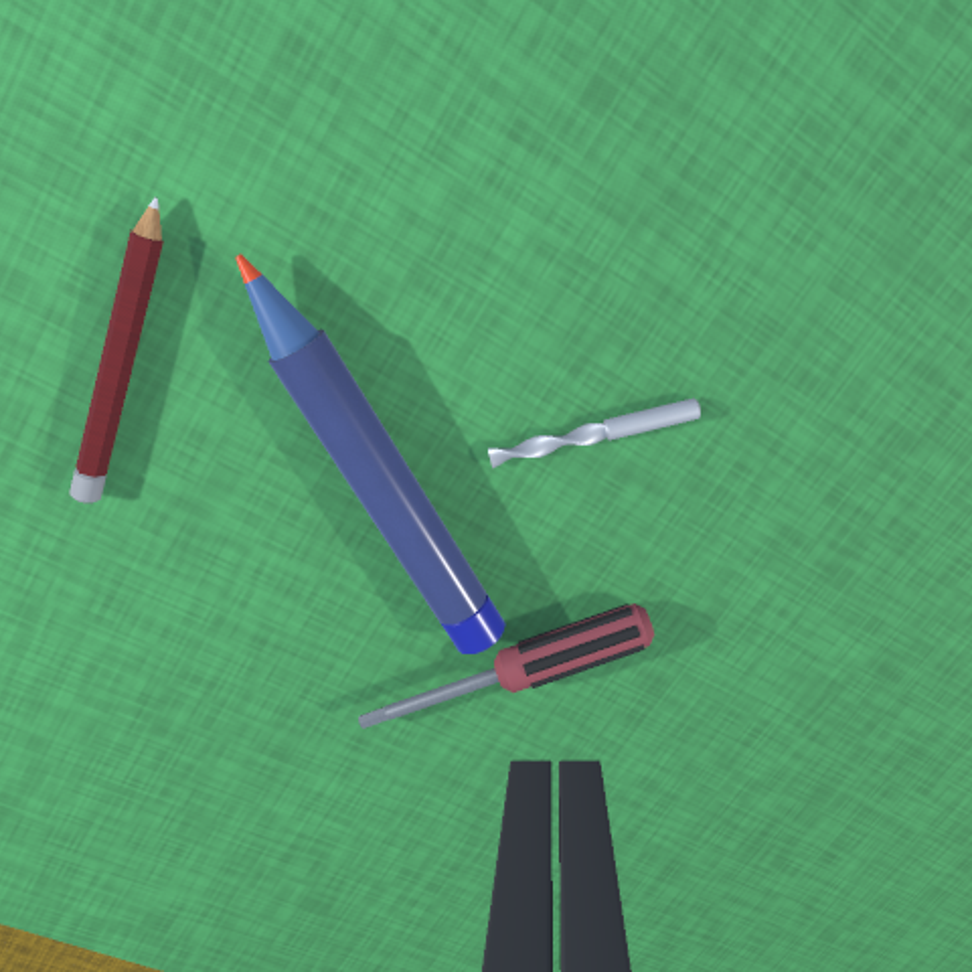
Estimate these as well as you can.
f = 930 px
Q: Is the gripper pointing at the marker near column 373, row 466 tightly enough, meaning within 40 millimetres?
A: no
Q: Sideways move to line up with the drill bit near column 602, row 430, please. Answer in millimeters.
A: right by 16 millimetres
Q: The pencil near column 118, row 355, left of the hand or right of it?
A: left
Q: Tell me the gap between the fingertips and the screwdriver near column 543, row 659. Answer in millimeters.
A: 196 millimetres
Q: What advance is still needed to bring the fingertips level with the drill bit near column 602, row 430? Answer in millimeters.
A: 182 millimetres
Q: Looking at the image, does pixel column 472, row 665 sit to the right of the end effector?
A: no
